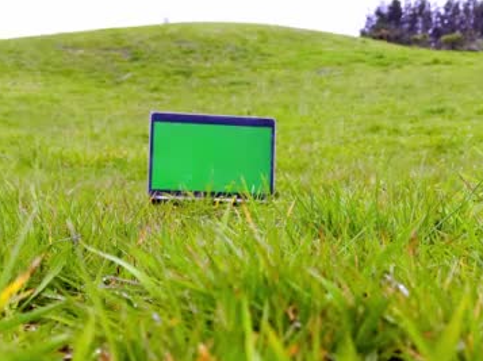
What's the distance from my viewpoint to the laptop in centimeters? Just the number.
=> 203
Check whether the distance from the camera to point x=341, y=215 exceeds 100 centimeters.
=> yes
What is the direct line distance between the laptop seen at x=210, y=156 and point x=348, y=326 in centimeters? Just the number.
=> 60
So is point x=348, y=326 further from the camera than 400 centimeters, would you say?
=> no
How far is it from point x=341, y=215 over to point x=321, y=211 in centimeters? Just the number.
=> 5
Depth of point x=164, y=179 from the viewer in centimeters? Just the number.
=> 203
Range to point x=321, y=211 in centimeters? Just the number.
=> 192
